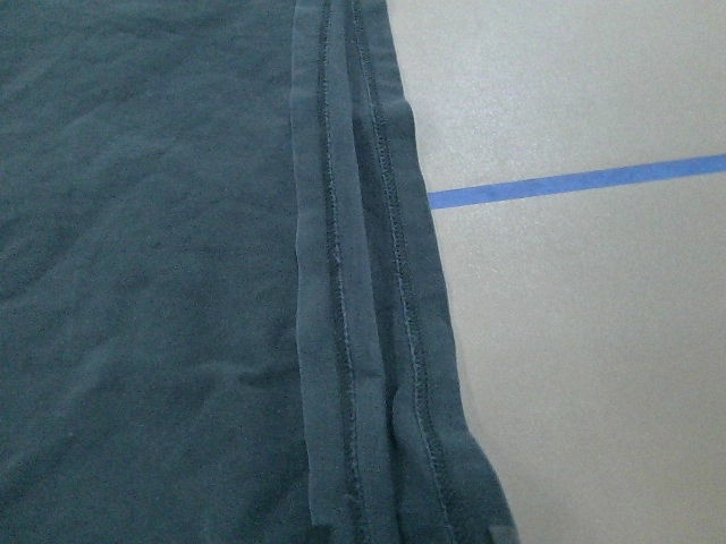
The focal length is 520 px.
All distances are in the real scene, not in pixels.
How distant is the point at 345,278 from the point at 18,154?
0.656 feet

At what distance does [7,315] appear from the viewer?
0.813 feet

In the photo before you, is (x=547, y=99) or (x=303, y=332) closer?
(x=303, y=332)

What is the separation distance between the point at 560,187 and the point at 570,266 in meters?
0.044

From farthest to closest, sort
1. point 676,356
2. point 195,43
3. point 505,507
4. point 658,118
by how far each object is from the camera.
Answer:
point 195,43
point 658,118
point 676,356
point 505,507

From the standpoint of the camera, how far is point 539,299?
23.8cm

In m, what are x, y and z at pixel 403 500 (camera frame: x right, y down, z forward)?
(0.015, 0.089, 0.203)

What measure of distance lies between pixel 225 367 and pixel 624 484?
0.169 metres

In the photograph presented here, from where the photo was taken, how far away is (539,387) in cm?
22.1

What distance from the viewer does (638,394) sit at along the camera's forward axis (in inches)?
8.57

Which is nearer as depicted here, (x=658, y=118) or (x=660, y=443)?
(x=660, y=443)

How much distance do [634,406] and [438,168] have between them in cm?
14.2

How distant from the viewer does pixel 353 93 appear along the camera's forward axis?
0.958ft

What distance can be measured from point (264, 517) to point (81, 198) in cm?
18.5

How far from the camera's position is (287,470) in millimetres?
210

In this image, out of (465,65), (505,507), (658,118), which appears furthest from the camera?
(465,65)

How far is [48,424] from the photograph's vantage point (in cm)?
22.5

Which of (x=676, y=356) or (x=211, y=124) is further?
(x=211, y=124)

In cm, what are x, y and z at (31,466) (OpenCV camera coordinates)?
(-13.9, 8.2, 21.7)

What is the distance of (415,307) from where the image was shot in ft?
0.774

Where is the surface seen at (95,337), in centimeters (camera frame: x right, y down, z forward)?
(-12.3, 3.1, 24.0)

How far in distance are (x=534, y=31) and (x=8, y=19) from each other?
32.9 cm

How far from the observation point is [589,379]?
8.72 inches
